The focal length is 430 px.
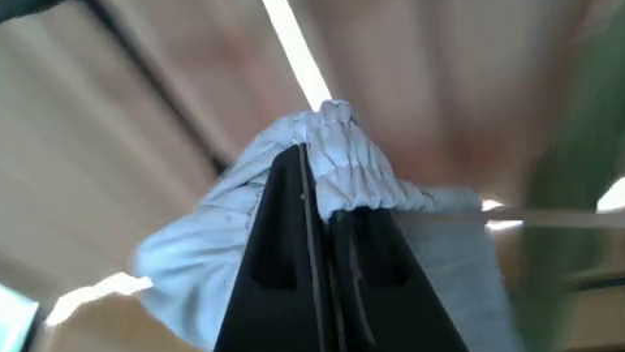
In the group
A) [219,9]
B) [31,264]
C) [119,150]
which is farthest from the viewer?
[31,264]

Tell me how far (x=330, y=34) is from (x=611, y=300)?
2.862 ft

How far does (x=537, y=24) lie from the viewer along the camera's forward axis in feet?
2.222

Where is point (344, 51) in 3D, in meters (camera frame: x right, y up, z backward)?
(0.051, 0.199, -0.684)

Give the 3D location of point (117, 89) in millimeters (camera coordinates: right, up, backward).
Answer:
(-349, 156, -738)

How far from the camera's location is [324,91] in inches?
29.85

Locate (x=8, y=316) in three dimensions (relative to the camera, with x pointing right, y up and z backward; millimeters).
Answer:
(-1098, -507, -1447)

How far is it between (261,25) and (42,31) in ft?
1.162

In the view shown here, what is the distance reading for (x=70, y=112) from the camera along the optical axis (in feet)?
2.569

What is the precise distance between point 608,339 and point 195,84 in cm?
100.3

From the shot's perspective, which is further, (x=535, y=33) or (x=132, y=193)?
(x=132, y=193)

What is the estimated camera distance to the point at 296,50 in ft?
2.244

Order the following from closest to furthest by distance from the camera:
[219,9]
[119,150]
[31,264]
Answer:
[219,9], [119,150], [31,264]

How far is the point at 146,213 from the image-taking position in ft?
3.446

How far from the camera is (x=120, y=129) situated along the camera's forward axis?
0.819 m

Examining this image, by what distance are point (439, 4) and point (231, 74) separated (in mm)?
343

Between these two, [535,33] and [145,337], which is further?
[145,337]

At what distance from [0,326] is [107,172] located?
977 millimetres

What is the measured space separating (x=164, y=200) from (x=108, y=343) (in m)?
0.729

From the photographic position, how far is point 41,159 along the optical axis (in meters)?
0.886

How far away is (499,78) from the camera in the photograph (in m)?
0.758

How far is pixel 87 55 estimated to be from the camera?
26.84 inches
